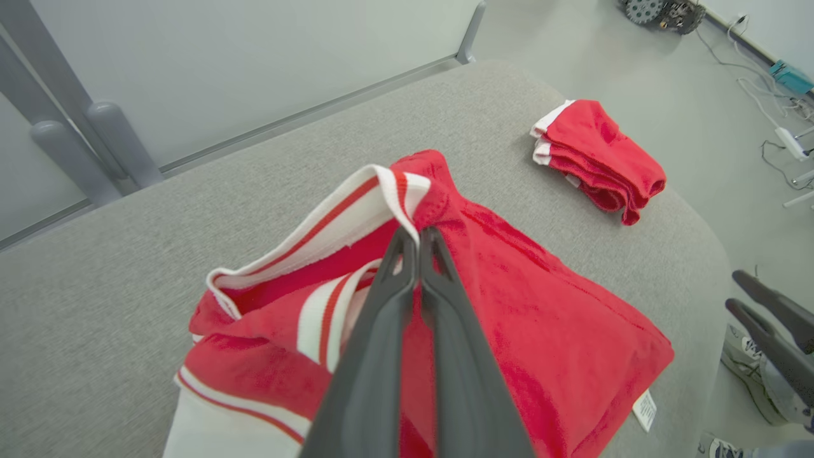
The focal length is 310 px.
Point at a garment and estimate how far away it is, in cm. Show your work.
Location: (583, 147)
Edges: (546, 114), (649, 198)
Size in the image = √((649 − 546)² + (198 − 114)²) = 133 px
Actual size ≈ 14.8 cm
Distance = focal length × actual size ÷ size in the image = 310 × 14.8 ÷ 133 = 34.5 cm
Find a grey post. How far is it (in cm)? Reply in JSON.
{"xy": [465, 53], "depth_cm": 100.5}
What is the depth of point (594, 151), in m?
0.34
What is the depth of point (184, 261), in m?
0.22
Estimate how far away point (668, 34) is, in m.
2.18
